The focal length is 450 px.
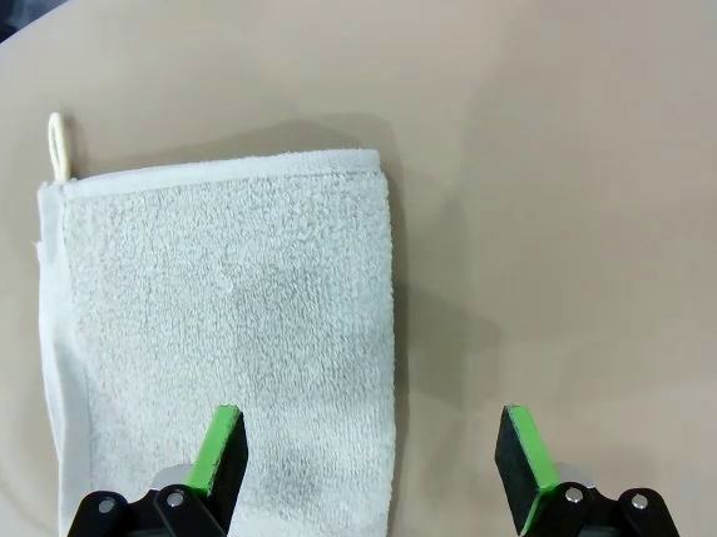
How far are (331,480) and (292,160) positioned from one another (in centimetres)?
12.5

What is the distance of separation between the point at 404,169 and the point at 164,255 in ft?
0.328

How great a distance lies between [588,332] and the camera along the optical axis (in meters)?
0.144

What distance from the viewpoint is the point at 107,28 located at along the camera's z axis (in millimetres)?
172

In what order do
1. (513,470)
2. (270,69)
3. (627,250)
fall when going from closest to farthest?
(513,470), (627,250), (270,69)

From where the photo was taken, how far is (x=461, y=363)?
0.158 metres

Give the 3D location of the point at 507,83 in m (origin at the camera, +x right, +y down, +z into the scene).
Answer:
(0.049, -0.062, 0.137)

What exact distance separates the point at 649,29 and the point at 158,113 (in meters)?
0.193

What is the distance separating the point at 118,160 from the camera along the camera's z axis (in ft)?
0.593

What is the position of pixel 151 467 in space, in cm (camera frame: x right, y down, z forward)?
(-10.4, 9.9, 19.6)

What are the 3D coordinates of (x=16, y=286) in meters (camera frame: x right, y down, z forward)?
(-0.204, 0.008, 0.217)

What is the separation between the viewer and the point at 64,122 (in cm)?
18.7

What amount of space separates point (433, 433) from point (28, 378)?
249mm

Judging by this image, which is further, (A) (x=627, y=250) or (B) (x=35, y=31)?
(B) (x=35, y=31)

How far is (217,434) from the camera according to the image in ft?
0.379

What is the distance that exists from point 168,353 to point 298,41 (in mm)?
136

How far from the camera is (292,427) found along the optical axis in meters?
0.171

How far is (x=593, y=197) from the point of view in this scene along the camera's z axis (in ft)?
0.446

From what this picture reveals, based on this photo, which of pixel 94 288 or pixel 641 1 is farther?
pixel 94 288

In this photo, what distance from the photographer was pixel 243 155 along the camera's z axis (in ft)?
0.542

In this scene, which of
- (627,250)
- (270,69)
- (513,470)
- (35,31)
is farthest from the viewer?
(35,31)

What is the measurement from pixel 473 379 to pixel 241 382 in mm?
90

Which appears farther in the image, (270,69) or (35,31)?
(35,31)
